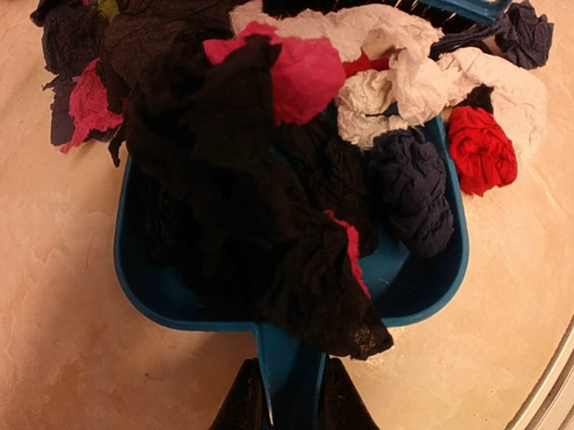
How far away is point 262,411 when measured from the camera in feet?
0.215

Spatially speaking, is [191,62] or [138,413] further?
[138,413]

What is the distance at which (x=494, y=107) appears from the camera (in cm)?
11.1

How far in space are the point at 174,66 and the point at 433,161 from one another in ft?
0.267

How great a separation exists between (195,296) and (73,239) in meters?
0.073

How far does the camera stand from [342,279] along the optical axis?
0.244 feet

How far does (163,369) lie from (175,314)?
4.8 cm

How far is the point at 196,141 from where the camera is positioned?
0.066 meters

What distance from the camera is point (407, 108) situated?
0.327 feet

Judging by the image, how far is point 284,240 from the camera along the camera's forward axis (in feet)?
0.242

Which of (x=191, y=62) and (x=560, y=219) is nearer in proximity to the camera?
(x=191, y=62)

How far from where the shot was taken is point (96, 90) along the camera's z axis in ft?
0.346

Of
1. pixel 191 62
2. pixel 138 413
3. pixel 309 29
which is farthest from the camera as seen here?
pixel 138 413

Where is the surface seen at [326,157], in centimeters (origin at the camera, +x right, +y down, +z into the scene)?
(1.2, -1.8, 9.7)

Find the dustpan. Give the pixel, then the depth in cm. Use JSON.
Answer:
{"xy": [421, 287], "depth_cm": 10.1}

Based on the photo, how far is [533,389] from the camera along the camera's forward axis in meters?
0.108

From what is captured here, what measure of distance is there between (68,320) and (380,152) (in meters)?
0.151

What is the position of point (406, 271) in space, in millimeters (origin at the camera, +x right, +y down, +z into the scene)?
(43, 21, 109)
